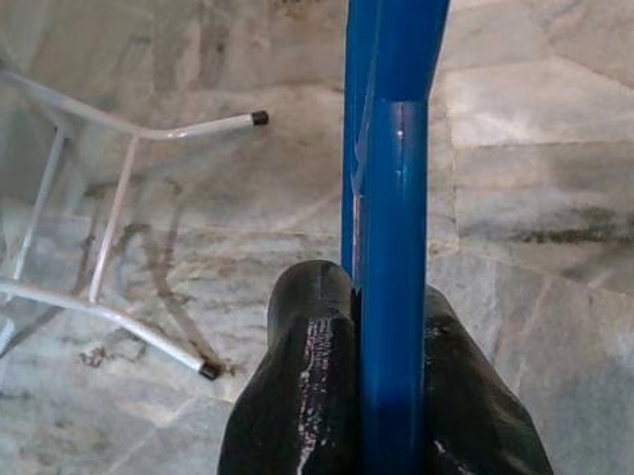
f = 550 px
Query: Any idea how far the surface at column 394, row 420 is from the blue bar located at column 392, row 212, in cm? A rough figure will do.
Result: approx 2 cm
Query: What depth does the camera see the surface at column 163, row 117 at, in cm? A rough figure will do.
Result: Close to 118 cm.
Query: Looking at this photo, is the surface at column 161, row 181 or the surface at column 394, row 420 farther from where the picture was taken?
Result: the surface at column 161, row 181
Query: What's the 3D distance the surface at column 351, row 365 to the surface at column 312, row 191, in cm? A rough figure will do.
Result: Estimated: 90 cm.
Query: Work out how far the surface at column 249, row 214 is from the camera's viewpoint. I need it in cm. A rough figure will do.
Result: Somewhere near 100 cm.
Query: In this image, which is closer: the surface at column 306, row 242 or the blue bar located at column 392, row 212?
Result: The closer one is the blue bar located at column 392, row 212.
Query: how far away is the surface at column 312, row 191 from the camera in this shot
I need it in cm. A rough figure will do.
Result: Roughly 96 cm from the viewpoint.
